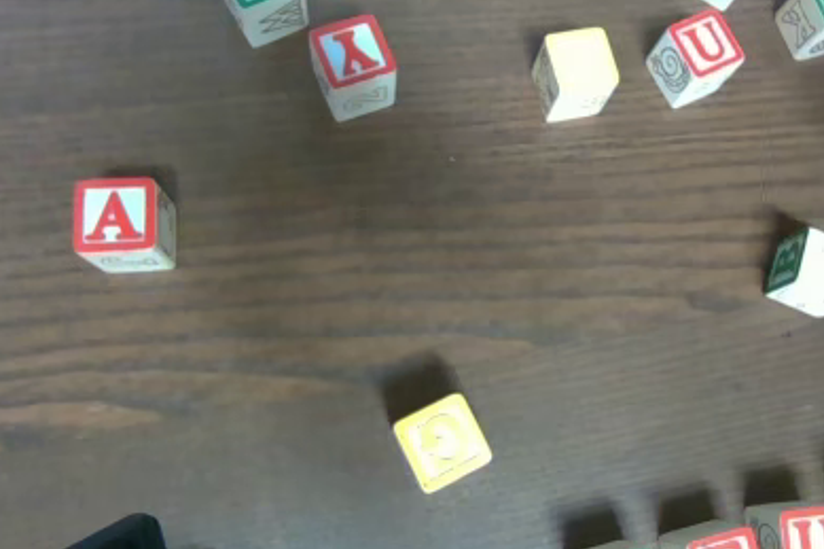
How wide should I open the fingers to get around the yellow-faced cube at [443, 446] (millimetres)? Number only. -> 30
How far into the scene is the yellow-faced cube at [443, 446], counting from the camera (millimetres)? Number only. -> 269
